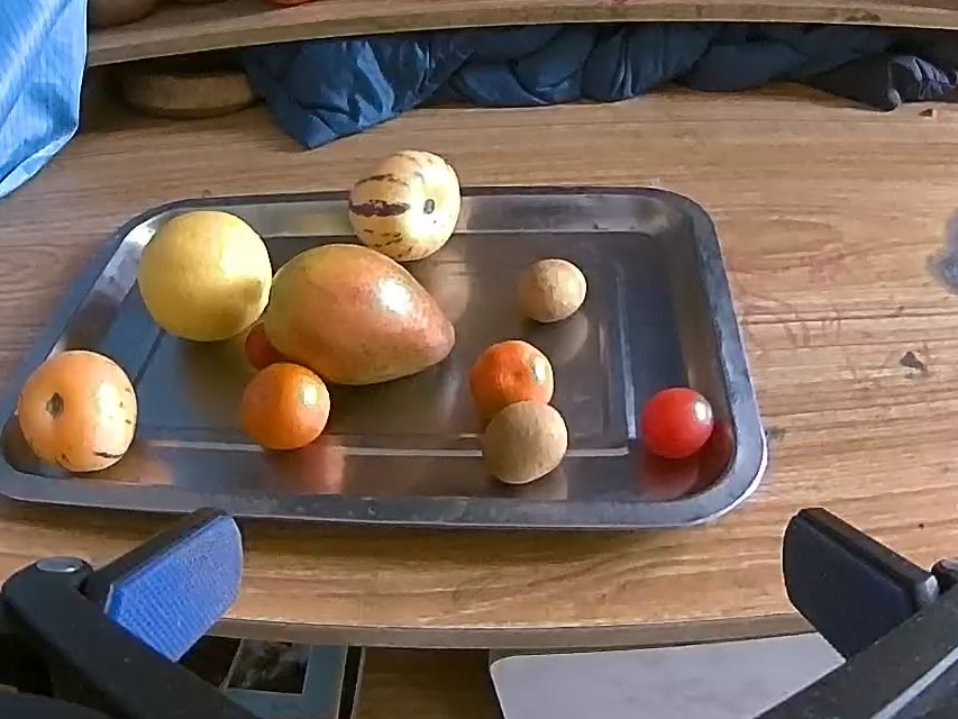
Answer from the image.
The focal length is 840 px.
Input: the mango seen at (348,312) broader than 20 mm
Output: Yep.
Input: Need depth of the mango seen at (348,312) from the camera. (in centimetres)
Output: 29.1 cm.
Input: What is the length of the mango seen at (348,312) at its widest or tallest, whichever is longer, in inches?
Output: 2.7 in.
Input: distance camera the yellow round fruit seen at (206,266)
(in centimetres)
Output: 32.1 cm.
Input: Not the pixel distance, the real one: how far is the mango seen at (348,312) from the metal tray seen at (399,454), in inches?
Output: 2.1 in.
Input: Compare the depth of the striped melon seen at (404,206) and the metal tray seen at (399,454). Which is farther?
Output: The striped melon.
